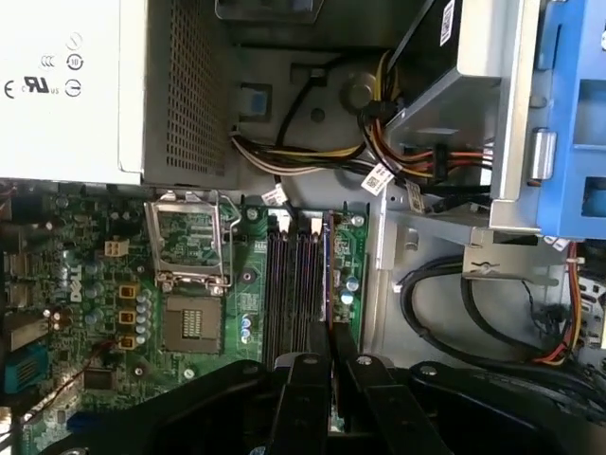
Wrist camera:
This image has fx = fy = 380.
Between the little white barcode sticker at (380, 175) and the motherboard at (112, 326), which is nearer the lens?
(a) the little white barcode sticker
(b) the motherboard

(a) the little white barcode sticker

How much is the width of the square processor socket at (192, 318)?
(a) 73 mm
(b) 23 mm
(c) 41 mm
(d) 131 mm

(c) 41 mm

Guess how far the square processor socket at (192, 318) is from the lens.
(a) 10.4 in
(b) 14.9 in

(a) 10.4 in

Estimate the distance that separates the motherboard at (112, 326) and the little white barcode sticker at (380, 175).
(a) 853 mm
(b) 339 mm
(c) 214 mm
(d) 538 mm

(c) 214 mm

